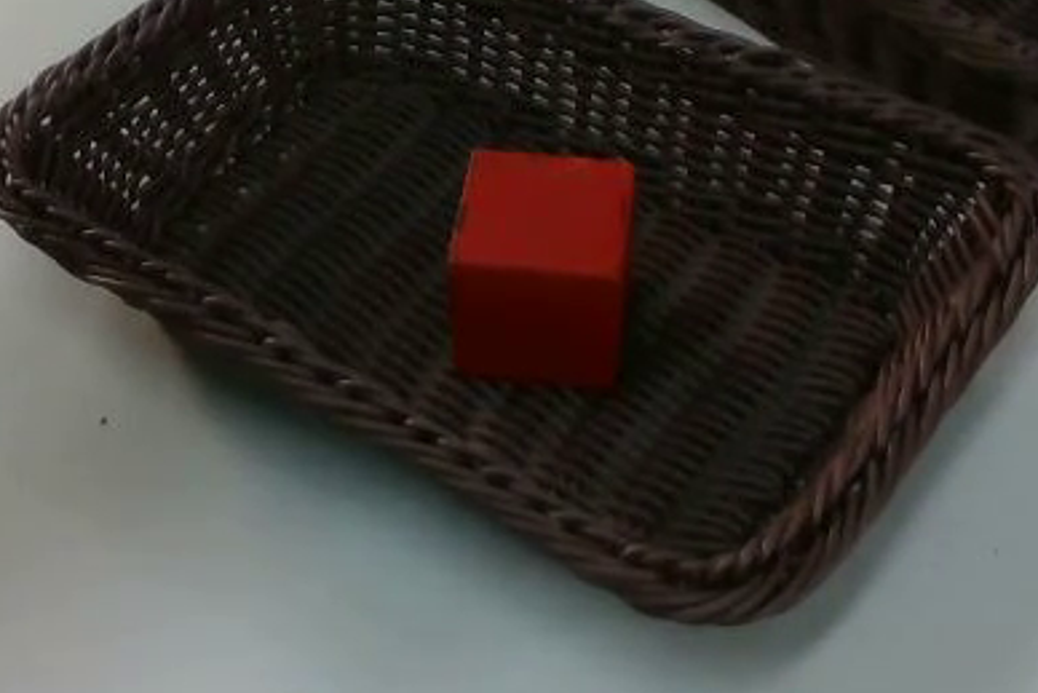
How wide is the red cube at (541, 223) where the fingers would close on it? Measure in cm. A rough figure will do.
5
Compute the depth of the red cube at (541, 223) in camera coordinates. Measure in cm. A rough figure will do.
47
